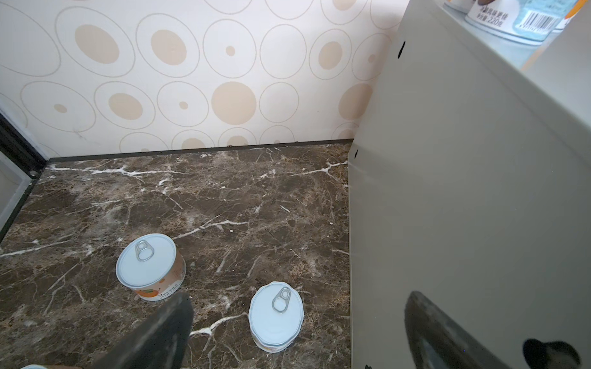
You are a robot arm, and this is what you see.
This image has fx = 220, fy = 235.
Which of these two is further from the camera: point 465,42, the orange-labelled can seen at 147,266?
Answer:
The orange-labelled can seen at 147,266.
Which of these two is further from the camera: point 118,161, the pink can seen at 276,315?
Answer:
Point 118,161.
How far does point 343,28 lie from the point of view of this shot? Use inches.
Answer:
Approximately 18.2 in.
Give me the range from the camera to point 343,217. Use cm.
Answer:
Approximately 47.7 cm.
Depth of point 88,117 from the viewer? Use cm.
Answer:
Approximately 45.7 cm.
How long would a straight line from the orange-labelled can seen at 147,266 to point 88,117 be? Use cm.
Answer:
Approximately 36.4 cm.
